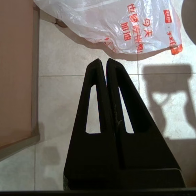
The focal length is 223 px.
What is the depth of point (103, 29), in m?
0.60
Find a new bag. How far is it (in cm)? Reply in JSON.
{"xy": [112, 2], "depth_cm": 62.3}
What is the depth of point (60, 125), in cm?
65.1
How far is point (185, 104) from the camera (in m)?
0.65
